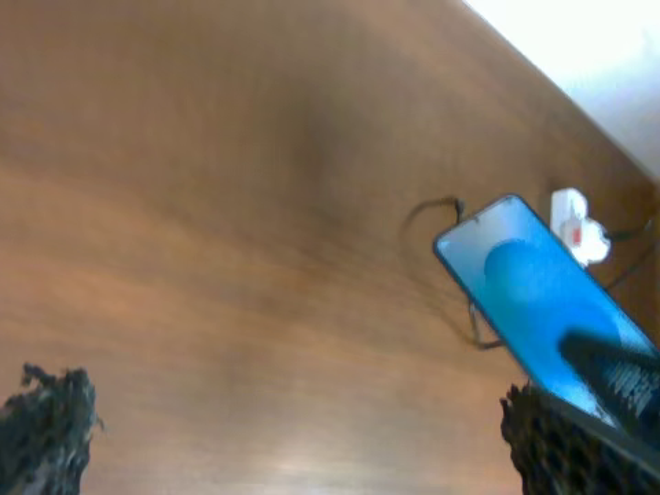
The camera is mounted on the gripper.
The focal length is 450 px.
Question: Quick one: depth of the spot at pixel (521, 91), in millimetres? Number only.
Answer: 680

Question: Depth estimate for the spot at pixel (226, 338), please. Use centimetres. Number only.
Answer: 34.4

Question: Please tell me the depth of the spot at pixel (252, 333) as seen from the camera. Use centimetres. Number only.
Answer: 35.8

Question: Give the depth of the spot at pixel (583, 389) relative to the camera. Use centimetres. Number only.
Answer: 28.2

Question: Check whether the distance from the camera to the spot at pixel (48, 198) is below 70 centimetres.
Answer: Yes.

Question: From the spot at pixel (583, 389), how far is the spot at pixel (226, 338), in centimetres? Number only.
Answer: 24.7

